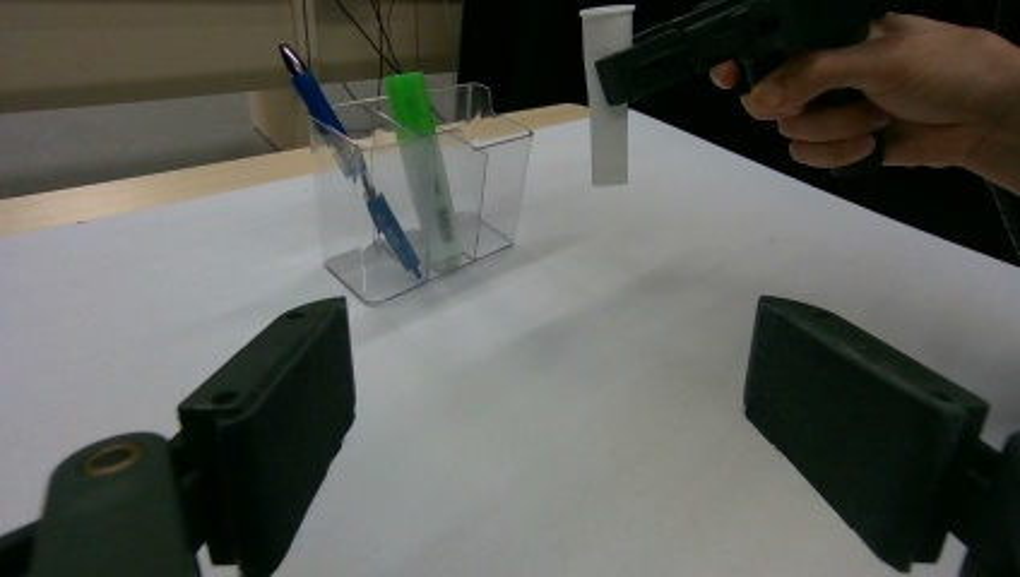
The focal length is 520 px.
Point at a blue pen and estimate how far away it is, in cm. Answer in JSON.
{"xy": [306, 85], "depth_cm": 27.0}
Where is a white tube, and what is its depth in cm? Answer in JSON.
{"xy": [609, 34], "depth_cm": 25.1}
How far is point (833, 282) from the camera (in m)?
0.403
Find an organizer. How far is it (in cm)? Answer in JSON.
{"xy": [448, 174], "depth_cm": 29.9}
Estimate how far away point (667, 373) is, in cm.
29.9
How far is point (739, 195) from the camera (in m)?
0.514
